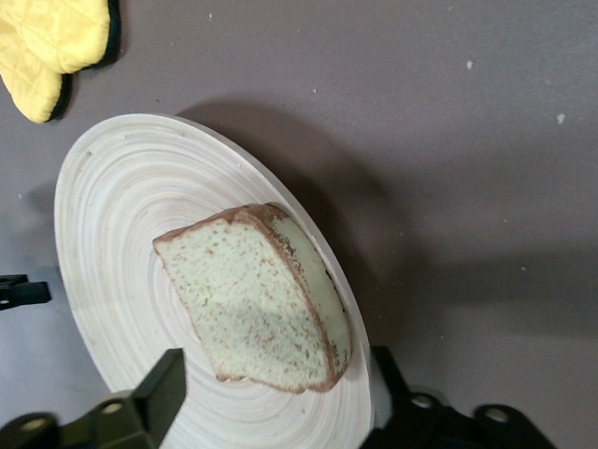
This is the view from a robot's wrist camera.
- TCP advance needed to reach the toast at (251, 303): 3.0 centimeters.
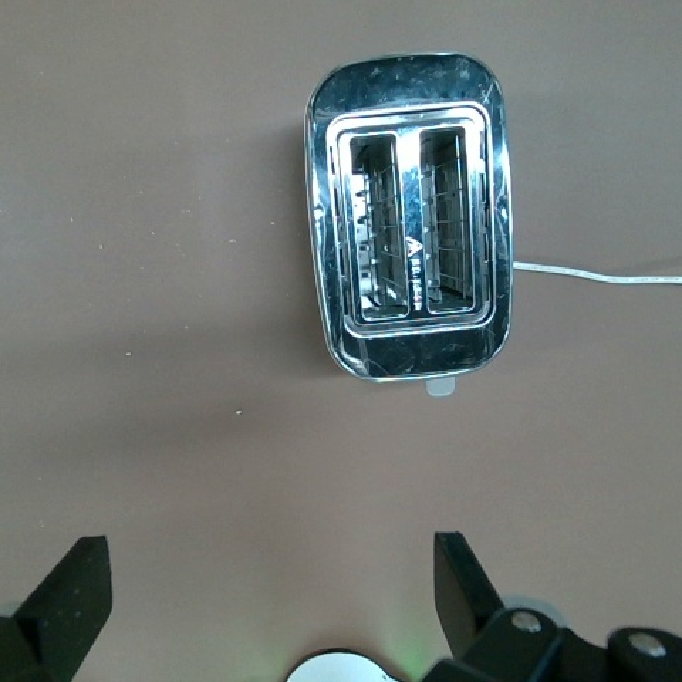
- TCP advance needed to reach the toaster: 27.3 centimeters.
